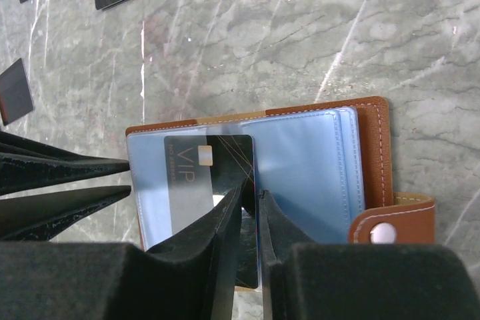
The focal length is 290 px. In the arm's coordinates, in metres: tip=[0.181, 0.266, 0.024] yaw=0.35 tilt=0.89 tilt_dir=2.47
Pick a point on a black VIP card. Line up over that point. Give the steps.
Black VIP card: at (209, 160)
Going straight down, the gripper lands at: (264, 189)
Error right in the picture ≈ -0.026 m
Error up in the picture ≈ 0.017 m
Picture right, in the arm's axes = (cos(yaw), sin(yaw)) = (cos(0.35), sin(0.35)) = (0.939, 0.343)
Picture up, in the arm's axes = (-sin(yaw), cos(yaw)) = (-0.343, 0.939)
Move = error right × picture right + error up × picture up = -0.026 × (0.939, 0.343) + 0.017 × (-0.343, 0.939) = (-0.030, 0.007) m
New position = tip + move = (0.181, 0.266) + (-0.030, 0.007) = (0.151, 0.273) m
Distance to move = √((-0.030)² + 0.007²) = 0.031 m
Lined up before the move (within 0.02 m)? 0.031 ≥ 0.02, so no
